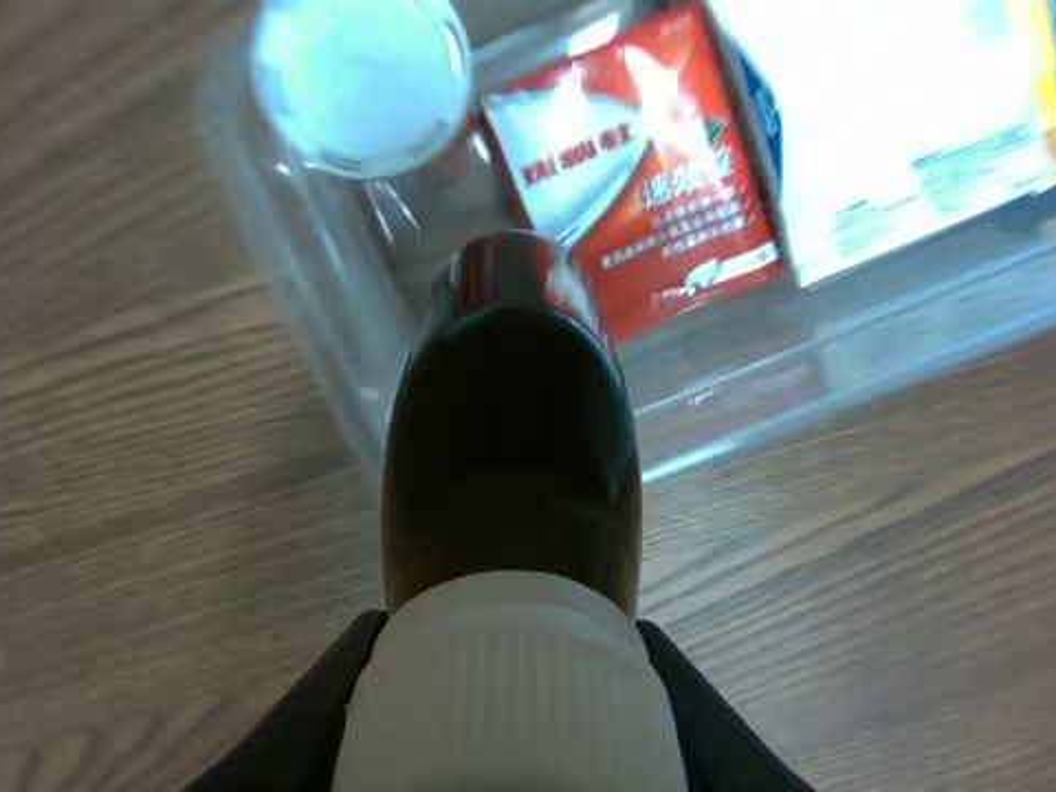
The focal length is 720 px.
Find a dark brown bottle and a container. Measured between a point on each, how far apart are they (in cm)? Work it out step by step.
Dark brown bottle: pixel (509, 458), depth ≈ 8.9 cm
Container: pixel (788, 353), depth ≈ 27.6 cm
Offset in the image plane ≈ 11.2 cm
Depth offset = 27.6 − 8.9 = 18.7 cm
Distance = √(offset in the image plane² + depth offset²) = √(11.2² + 18.7²) = 21.8 cm
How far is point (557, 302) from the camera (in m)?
0.118
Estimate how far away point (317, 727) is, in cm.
6.3
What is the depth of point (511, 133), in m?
0.214
